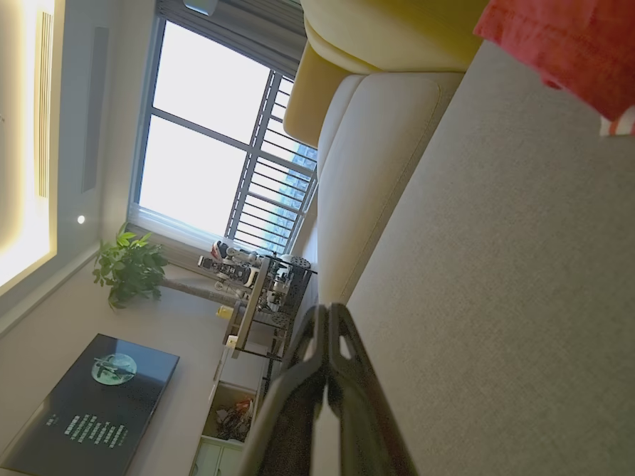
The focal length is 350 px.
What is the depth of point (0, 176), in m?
2.514
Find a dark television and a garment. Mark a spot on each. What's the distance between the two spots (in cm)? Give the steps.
Dark television: at (87, 413), depth ≈ 250.0 cm
Garment: at (607, 57), depth ≈ 15.0 cm
Offset across the image ≈ 218.3 cm
Depth offset = 250.0 − 15.0 = 235.0 cm
Distance = √(offset across the image² + depth offset²) = √(218.3² + 235.0²) = 320.7 cm
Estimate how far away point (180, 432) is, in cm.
269.4
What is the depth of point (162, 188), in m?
4.149
